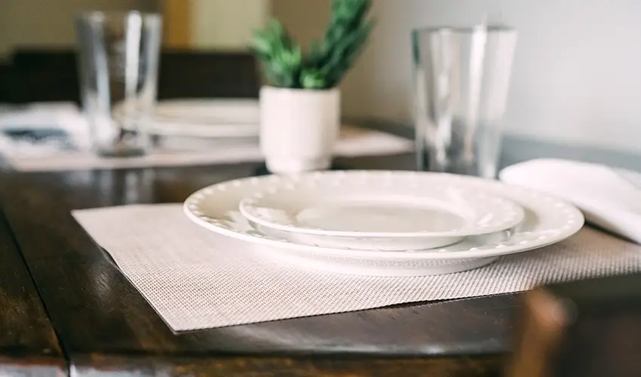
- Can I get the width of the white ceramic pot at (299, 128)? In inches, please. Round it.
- 3 inches
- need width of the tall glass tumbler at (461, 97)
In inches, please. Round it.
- 3 inches
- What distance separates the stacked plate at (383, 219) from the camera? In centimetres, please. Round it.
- 77 centimetres
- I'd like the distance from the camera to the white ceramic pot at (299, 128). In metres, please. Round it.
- 0.98 metres
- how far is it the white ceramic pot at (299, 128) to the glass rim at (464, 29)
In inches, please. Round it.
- 7 inches
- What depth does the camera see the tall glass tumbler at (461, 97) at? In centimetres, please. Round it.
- 96 centimetres
